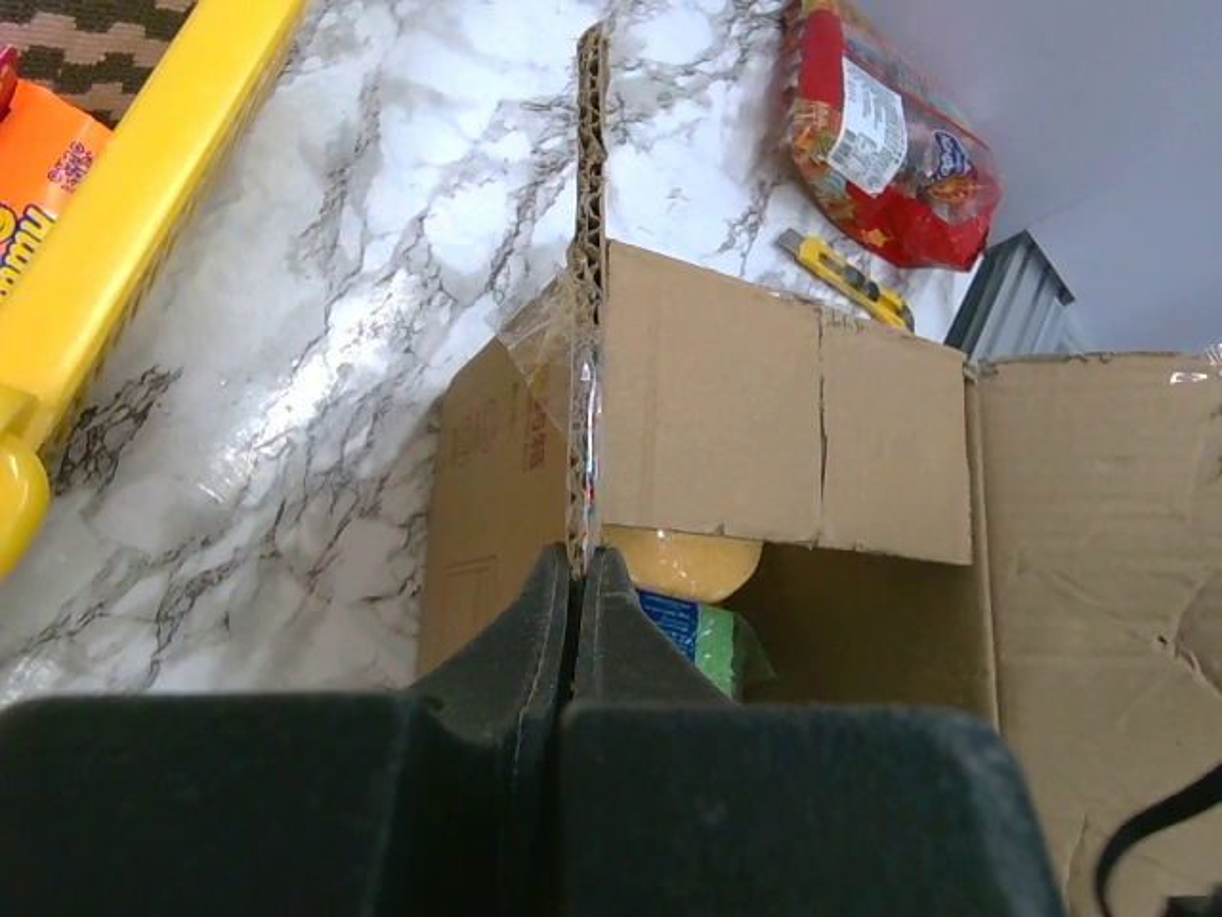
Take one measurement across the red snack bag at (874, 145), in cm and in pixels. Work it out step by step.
True size ≈ 21.2 cm
Edges: (783, 56), (981, 250)
Size in pixels = √((981 - 783)² + (250 - 56)²) = 277 px
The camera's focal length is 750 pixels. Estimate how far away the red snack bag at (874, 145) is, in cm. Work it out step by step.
Depth = focal length · true size / size in pixels = 750 · 21.2 / 277 = 57.4 cm
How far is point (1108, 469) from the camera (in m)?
0.275
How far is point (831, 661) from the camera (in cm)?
37.3
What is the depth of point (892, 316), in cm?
59.7
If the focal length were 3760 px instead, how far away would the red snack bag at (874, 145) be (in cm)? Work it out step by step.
Depth = focal length · true size / size in pixels = 3760 · 21.2 / 277 = 287.8 cm
